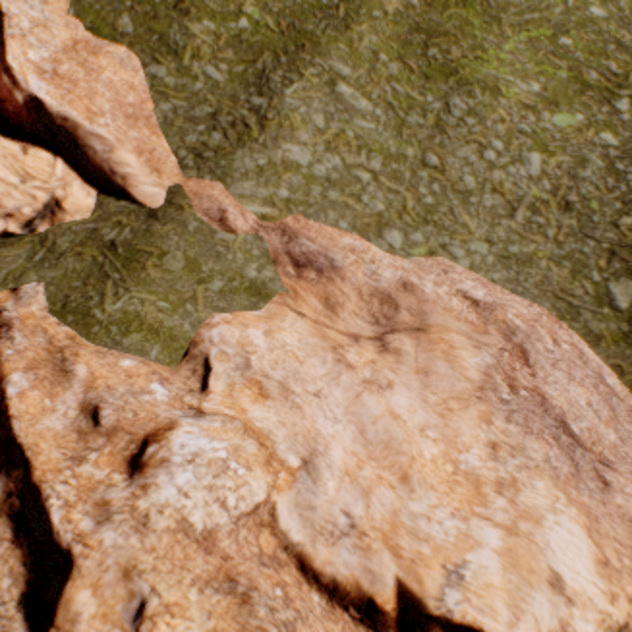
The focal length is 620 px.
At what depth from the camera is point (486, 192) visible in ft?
94.5

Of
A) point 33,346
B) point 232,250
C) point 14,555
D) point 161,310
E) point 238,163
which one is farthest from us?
point 238,163

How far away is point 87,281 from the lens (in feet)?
73.9

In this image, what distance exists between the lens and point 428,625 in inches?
652

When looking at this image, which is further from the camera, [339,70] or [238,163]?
[339,70]

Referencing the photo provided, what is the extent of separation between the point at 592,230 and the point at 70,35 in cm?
2568

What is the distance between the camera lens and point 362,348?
2286 cm

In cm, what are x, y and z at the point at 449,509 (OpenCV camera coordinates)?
(397, 578, 1870)

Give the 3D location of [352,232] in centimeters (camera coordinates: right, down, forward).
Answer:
(151, -350, 2601)

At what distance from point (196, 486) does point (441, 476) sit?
304 inches

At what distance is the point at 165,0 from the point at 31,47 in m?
8.09

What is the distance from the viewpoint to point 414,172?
28.5 metres

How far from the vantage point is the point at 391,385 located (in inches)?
853

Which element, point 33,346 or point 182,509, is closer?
point 182,509

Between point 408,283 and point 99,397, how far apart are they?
40.2 feet

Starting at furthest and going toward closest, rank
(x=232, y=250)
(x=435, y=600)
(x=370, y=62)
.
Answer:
(x=370, y=62) → (x=232, y=250) → (x=435, y=600)

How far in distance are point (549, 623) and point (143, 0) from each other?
105 feet

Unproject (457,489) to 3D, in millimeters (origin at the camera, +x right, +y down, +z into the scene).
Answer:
(4320, 5354, 19237)

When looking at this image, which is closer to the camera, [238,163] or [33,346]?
[33,346]

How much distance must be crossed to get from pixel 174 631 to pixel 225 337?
399 inches

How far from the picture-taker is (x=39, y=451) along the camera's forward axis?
1689cm

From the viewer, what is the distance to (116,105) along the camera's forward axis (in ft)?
87.0

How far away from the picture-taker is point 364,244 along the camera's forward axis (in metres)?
25.6
